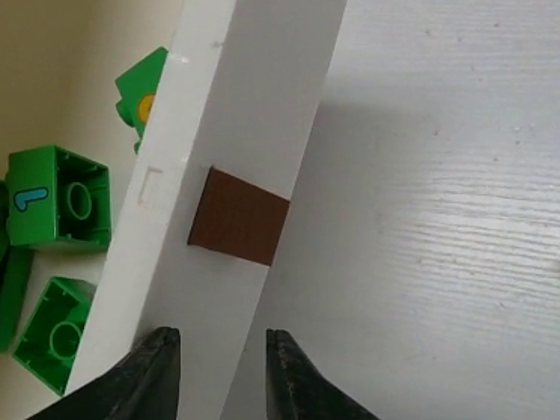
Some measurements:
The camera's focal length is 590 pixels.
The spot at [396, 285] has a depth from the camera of 33.9 centimeters.
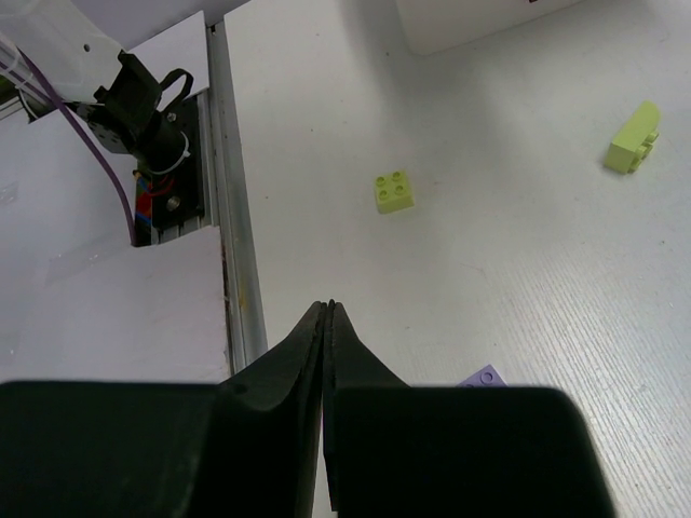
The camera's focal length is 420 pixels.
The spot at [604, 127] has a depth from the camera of 37.3 centimeters.
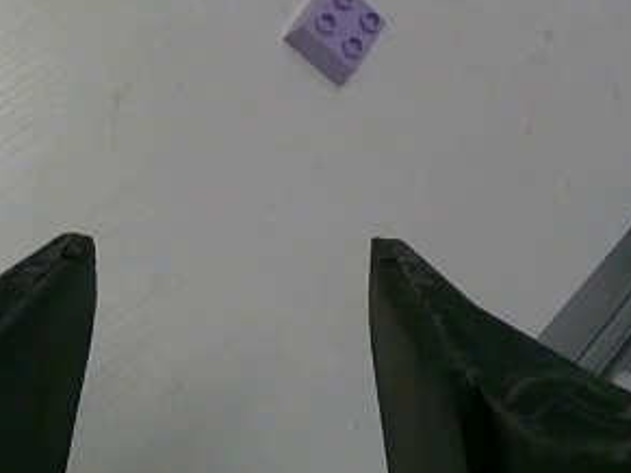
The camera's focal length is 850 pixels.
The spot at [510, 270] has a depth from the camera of 42.3 centimeters.
